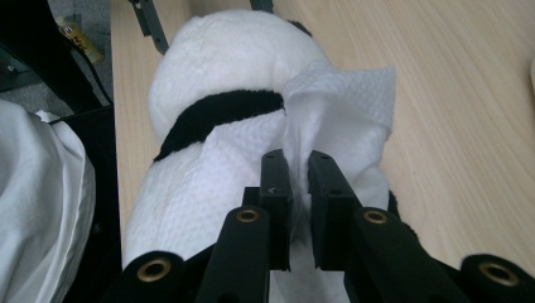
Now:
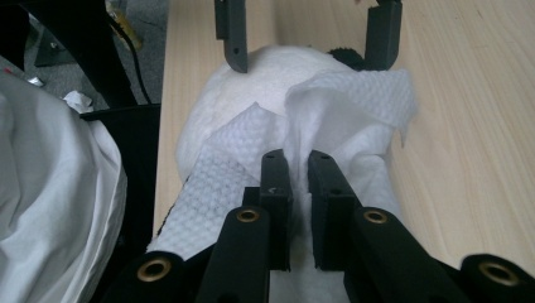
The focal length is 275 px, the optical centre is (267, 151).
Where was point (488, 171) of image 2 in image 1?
[407, 100]
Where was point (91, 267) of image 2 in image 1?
[68, 251]
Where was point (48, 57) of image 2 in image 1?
[7, 81]
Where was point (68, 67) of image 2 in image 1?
[31, 88]
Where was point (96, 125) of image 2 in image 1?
[60, 125]
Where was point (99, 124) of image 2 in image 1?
[62, 124]
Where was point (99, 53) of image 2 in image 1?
[50, 60]
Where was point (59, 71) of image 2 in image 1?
[22, 93]
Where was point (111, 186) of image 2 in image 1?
[78, 177]
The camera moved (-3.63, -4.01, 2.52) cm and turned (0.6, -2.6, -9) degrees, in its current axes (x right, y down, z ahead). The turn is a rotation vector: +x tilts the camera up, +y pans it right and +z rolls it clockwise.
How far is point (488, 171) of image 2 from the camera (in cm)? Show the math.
In image 1: (407, 100)
Lens distortion: small
Corrected for the turn = (407, 100) rotated by (-0.6, 2.6, 9) degrees = (429, 126)
Shift in x = 429 − 488 = -59 px
Pixels from centre = 429 − 267 = 162 px
Depth = (focal length × move right − pixels from centre × move ahead) ÷ shift = (275 × (-3.63) − 162 × 2.52) ÷ (-59) = (-998.25 − 408.24) ÷ (-59) = -1406.49 ÷ (-59) = 23.8 cm
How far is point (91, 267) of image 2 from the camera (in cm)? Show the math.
In image 1: (68, 251)
Lens distortion: small
Corrected for the turn = (68, 251) rotated by (-0.6, 2.6, 9) degrees = (73, 220)
Shift in y = 220 − 267 = -47 px
Pixels from centre = 220 − 151 = 69 px
Depth = (focal length × move down − pixels from centre × move ahead) ÷ shift = (275 × (-4.01) − 69 × 2.52) ÷ (-47) = (-1102.75 − 173.88) ÷ (-47) = -1276.63 ÷ (-47) = 27.2 cm
